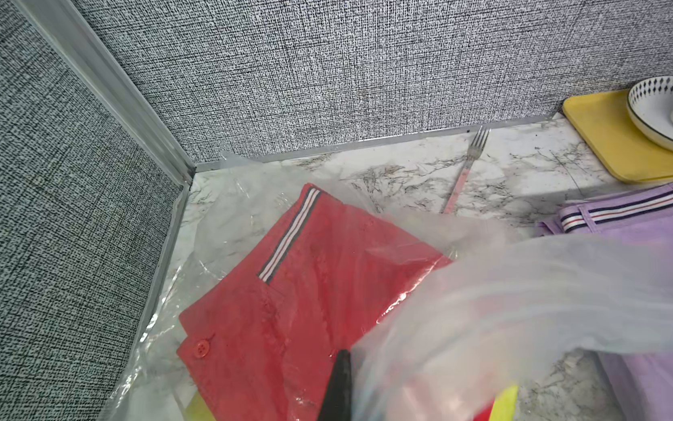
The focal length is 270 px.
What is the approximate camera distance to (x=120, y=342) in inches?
16.82

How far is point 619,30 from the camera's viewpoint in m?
0.45

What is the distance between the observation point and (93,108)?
431 mm

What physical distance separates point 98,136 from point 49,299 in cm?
22.9

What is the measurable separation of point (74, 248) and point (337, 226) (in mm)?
366

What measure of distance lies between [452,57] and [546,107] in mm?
250

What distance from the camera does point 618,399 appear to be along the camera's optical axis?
28.0 cm

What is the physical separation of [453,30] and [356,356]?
518mm

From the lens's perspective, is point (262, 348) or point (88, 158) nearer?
point (262, 348)

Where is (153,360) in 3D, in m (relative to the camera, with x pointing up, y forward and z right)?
(-0.191, 0.378, -0.249)

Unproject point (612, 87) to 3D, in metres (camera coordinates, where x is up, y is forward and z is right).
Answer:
(0.234, 0.522, 0.559)

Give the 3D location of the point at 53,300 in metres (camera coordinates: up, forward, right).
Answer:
(-0.105, 0.350, -0.351)

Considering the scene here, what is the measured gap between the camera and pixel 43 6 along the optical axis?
37.5 centimetres

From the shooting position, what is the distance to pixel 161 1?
0.40 m

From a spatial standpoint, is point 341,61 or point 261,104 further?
point 261,104

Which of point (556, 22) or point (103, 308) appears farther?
point (556, 22)

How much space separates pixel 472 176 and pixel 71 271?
0.62 m

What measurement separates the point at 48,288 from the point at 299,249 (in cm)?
31.7

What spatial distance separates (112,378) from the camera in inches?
16.03

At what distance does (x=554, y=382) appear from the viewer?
0.31 m

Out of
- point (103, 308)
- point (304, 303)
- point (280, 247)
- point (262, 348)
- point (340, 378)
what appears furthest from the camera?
point (103, 308)

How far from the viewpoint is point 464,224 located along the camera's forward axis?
42.9 centimetres

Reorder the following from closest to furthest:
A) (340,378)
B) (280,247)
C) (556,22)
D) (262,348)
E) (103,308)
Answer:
(340,378)
(262,348)
(280,247)
(103,308)
(556,22)
